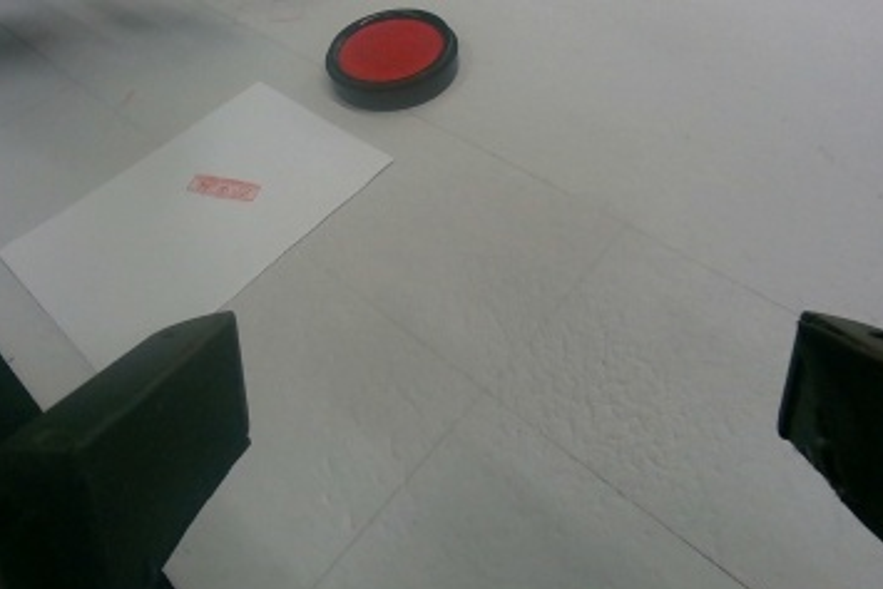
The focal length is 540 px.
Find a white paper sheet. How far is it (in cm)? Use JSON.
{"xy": [135, 264], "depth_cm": 23.0}
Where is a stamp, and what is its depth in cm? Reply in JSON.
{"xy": [207, 185], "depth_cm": 25.3}
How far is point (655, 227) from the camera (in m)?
0.22
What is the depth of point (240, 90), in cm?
29.0
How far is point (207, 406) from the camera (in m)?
0.08
